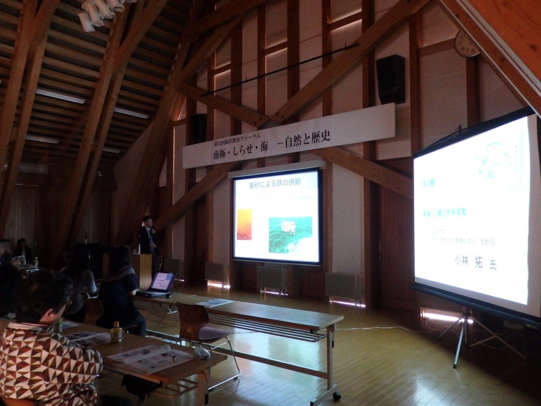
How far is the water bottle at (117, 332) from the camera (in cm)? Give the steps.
Endpoints: (116, 321), (116, 342)
Real size ≈ 14.5 cm
Size in the image = 342 − 321 = 21 px
Focal length ≈ 390 px
Distance from the camera = focal length × real size ÷ size in the image = 390 × 14.5 ÷ 21 = 269.3 cm
